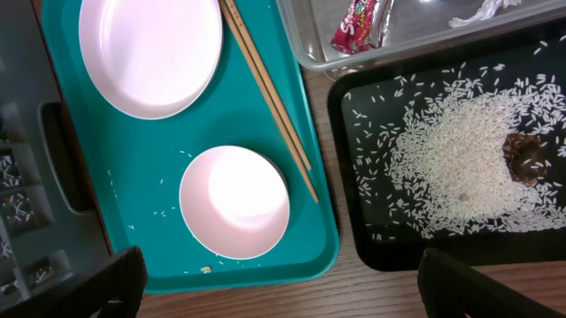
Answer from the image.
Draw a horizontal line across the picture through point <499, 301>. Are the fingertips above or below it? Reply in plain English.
In the picture, the fingertips are above point <499, 301>.
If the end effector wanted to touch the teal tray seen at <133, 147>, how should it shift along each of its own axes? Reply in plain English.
In the end effector's own frame, reaching the teal tray seen at <133, 147> takes a move of 7.5 inches left, 2.7 inches down and 10.4 inches forward.
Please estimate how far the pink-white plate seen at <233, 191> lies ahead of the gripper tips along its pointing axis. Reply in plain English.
Only counting the approach direction, the pink-white plate seen at <233, 191> is forward of the fingertip plane by 8.5 inches.
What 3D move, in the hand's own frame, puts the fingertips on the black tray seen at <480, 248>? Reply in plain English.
In the end effector's own frame, reaching the black tray seen at <480, 248> takes a move of 7.5 inches right, 4.7 inches down and 5.5 inches forward.
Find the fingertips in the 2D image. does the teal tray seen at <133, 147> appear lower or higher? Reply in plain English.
In the 2D image, the teal tray seen at <133, 147> appears higher than the fingertips.
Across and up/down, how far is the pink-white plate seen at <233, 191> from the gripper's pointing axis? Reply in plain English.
To center the pink-white plate seen at <233, 191> on the tool axis, the gripper moves 2.2 inches left and 4.1 inches down.
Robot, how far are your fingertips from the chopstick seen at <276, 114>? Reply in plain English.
The gap between the jaw tips and the chopstick seen at <276, 114> is about 8.9 inches.
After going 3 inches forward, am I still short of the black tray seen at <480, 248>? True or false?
True
